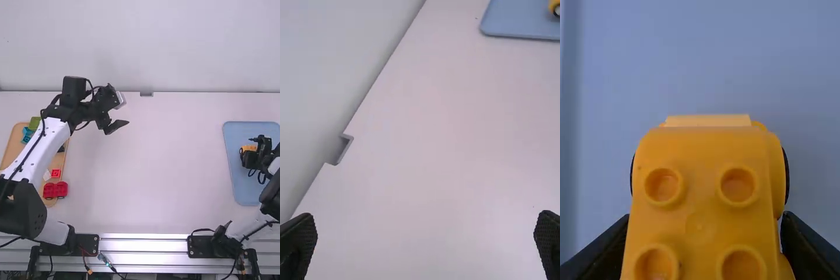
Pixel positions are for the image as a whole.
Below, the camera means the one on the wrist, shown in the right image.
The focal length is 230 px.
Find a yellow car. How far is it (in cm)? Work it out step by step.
Pixel: (705, 175)
Edges: (632, 197), (784, 197)
Span in the image = 784 - 632 = 152 px
True span ≈ 4.5 cm
Distance from the camera = focal length × true span / span in the image = 230 × 4.5 / 152 = 6.8 cm
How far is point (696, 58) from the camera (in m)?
0.140
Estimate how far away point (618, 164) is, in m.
0.131
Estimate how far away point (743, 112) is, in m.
0.130
